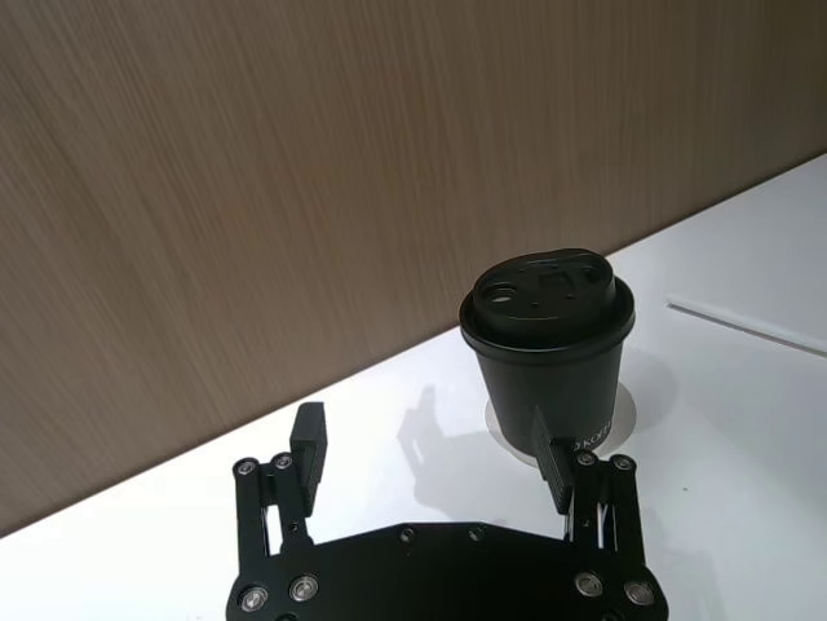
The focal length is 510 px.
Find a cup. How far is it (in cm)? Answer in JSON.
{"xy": [547, 317], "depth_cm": 23.3}
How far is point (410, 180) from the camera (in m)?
0.373
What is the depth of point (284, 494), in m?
0.151
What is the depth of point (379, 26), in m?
0.321
